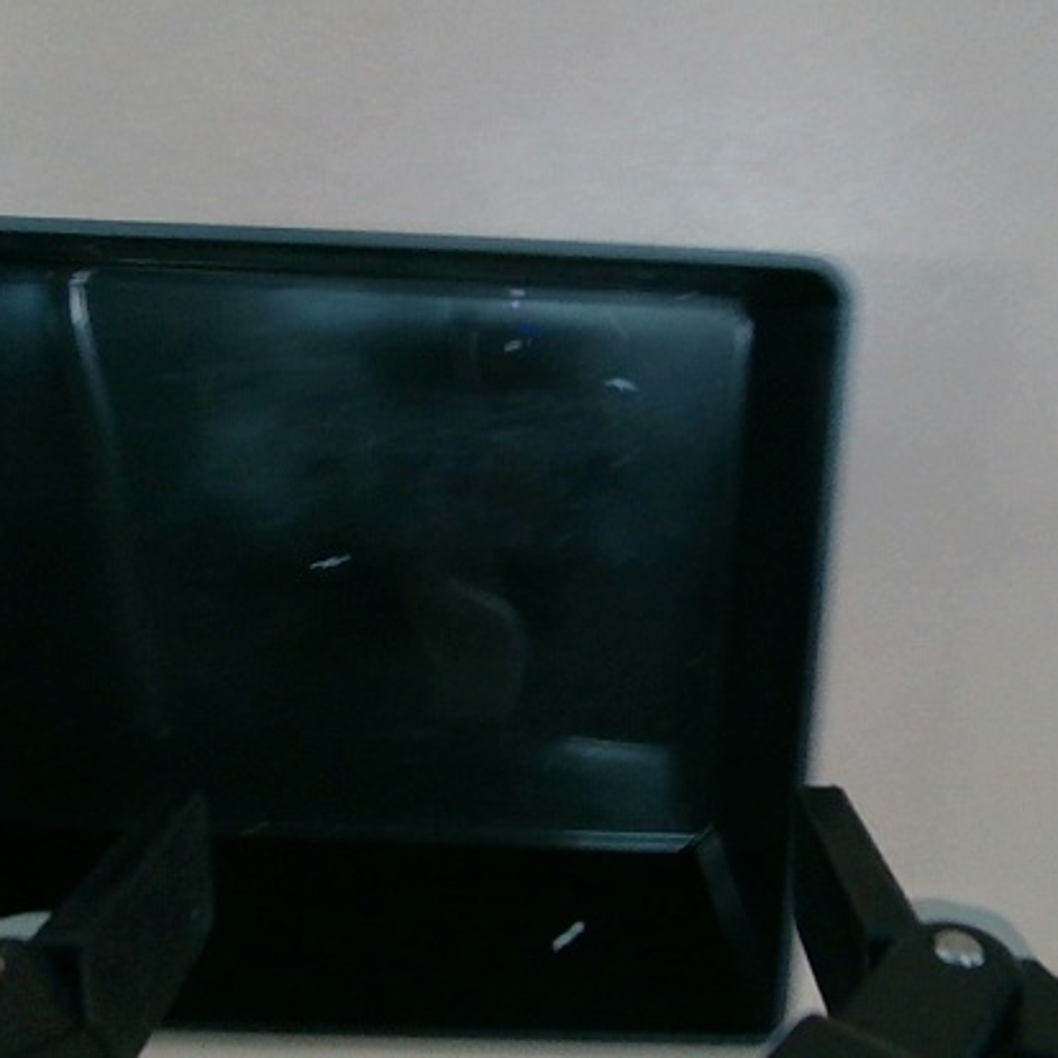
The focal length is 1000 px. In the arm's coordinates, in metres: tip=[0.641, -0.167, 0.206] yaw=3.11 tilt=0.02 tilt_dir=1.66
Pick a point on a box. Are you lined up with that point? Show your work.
Box: at (398, 546)
Where the gripper would land: (531, 525)
Offset right in the image ≈ -0.052 m
Offset up in the image ≈ -0.008 m
Image right, in the arm's axes = (cos(yaw), sin(yaw)) = (cos(3.11), sin(3.11)) = (-1.000, 0.032)
Image up, in the arm's axes = (-sin(yaw), cos(yaw)) = (-0.032, -1.000)
Move = offset right * image right + offset up * image up = -0.052 * (-1.000, 0.032) + (-0.008) * (-0.032, -1.000) = (0.052, 0.006) m
Goal = tip + move = (0.641, -0.167) + (0.052, 0.006) = (0.693, -0.161) m
Length of the move = sqrt(0.052^2 + 0.006^2) = 0.052 m
Lined up (within 0.02 m)? 0.052 >= 0.02, so no
